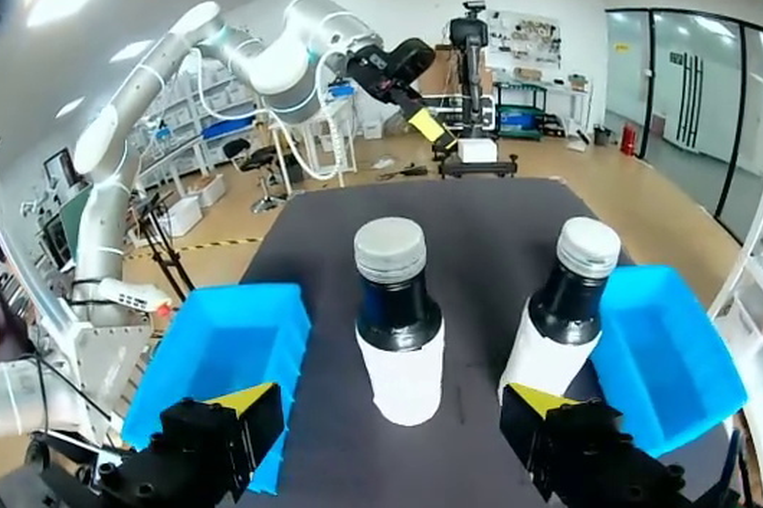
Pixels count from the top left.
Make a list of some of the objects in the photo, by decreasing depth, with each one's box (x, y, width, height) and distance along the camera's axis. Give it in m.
1. white storage bin: [363, 121, 20, 19], 3.570 m
2. cardboard box: [514, 68, 29, 13], 3.215 m
3. blue plastic bin: [202, 117, 53, 23], 3.146 m
4. white storage bin: [167, 106, 24, 24], 3.087 m
5. white storage bin: [206, 91, 24, 18], 3.027 m
6. white storage bin: [227, 83, 23, 21], 3.017 m
7. cardboard box: [417, 46, 77, 50], 3.014 m
8. white shelving rack: [131, 68, 125, 119], 2.988 m
9. red fire extinguisher: [620, 124, 16, 33], 2.954 m
10. white storage bin: [190, 174, 36, 33], 2.557 m
11. white storage bin: [158, 196, 45, 41], 2.175 m
12. office chair: [223, 138, 63, 75], 2.112 m
13. blue plastic bin: [122, 284, 189, 210], 0.352 m
14. black bottle: [354, 217, 88, 136], 0.178 m

